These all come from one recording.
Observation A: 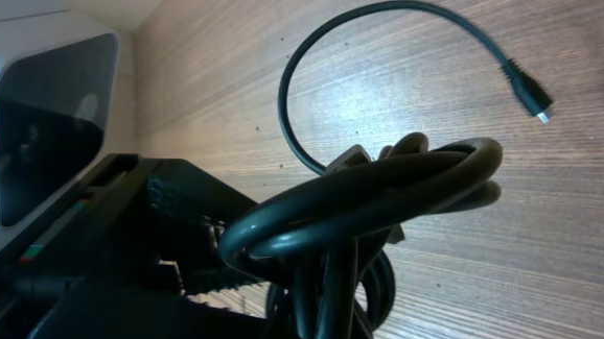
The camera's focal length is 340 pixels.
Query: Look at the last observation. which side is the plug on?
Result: right
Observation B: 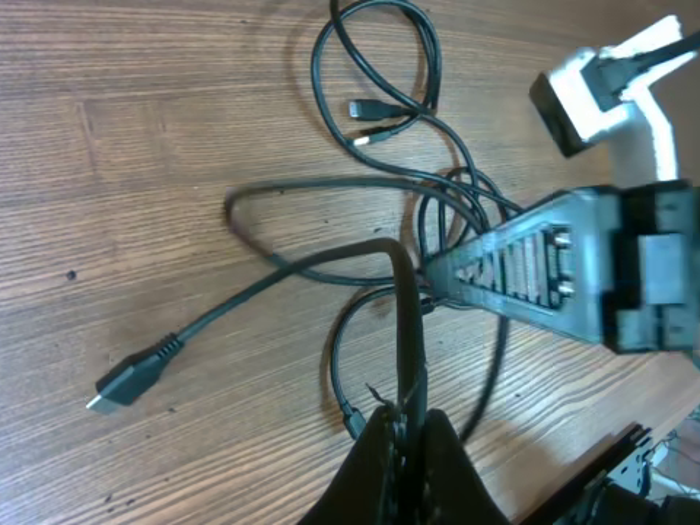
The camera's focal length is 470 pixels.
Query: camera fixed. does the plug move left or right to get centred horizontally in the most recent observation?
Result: right
